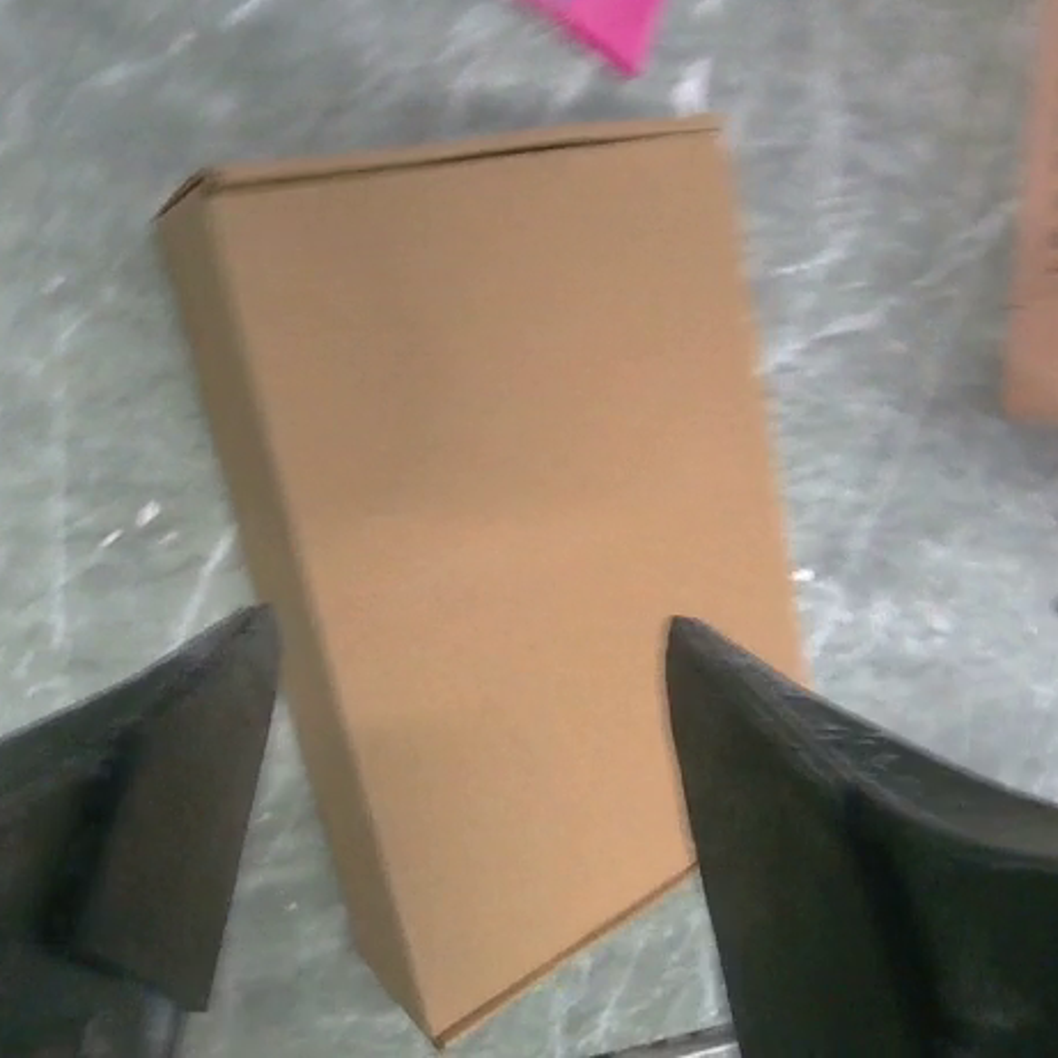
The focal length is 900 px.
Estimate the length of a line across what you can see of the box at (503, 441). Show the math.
Real size ≈ 25.5 cm
Opposite edges: (430, 148), (623, 919)
Apparent size = √((623 - 430)² + (919 - 148)²) = 795 px
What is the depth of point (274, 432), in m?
0.229
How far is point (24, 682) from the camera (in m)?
0.261
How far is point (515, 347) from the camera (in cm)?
26.5
